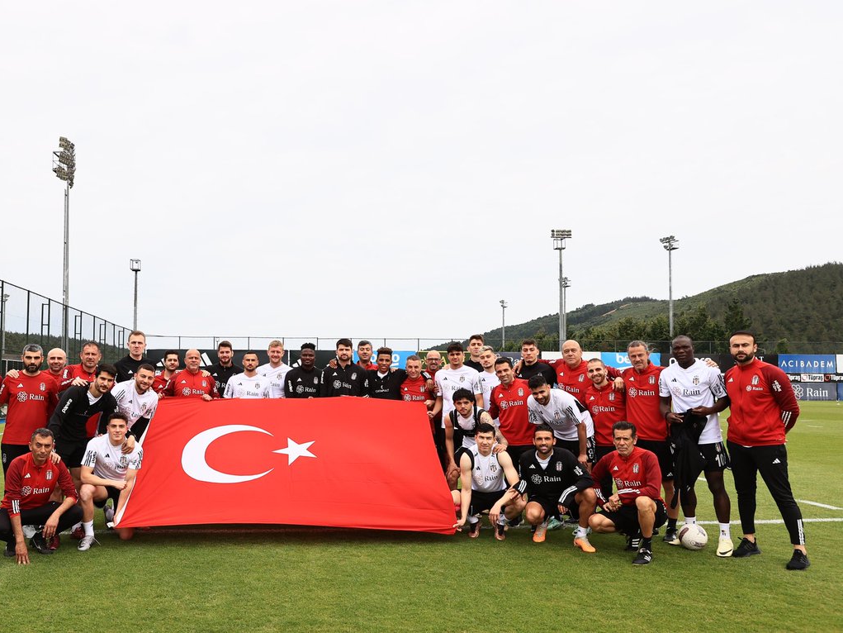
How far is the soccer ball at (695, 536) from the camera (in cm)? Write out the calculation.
Edges: (678, 537), (708, 537)
True size ≈ 26.2 cm
Size in pixels = 708 − 678 = 30 px
Focal length ≈ 670 px
Distance from the camera = focal length × true size / size in pixels = 670 × 26.2 / 30 = 585.1 cm
